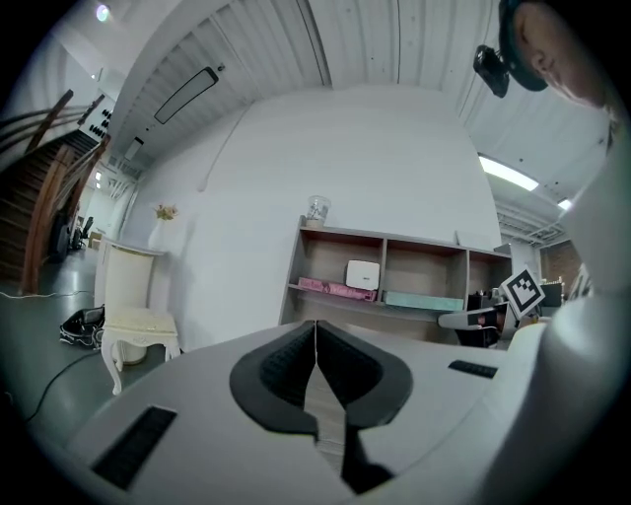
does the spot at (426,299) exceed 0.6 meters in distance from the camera No.
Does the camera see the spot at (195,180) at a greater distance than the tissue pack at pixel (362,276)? Yes.
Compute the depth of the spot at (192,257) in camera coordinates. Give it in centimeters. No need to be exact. ~87 centimeters.
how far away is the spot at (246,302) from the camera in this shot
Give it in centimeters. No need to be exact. ~68 centimeters.
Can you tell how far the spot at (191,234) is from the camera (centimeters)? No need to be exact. ~93 centimeters.
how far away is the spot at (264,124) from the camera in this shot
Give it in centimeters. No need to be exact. ~103 centimeters.
